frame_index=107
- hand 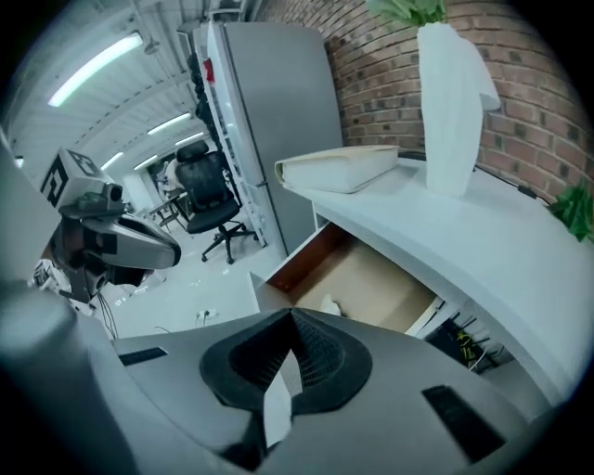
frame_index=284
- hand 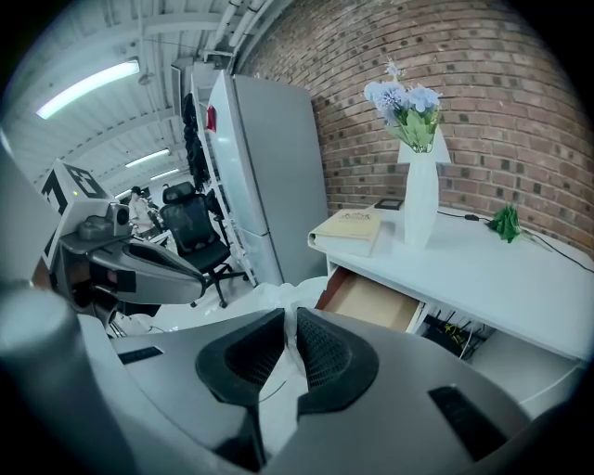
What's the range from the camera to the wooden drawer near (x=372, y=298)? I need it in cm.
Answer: 43.2
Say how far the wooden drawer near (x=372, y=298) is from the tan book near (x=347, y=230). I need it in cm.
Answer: 28.4
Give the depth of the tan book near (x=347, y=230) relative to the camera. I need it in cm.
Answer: 33.8
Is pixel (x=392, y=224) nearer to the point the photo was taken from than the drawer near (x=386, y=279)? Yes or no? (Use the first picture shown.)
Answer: Yes.
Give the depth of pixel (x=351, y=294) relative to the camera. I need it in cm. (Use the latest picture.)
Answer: 48.4
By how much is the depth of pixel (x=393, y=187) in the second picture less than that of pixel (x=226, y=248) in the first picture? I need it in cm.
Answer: 64.5
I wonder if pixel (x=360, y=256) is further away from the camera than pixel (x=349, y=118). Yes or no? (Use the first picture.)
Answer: No.
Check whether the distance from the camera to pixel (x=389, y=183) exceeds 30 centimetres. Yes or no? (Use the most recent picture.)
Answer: Yes.
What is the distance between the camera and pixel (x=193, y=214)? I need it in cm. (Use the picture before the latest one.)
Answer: 131.7
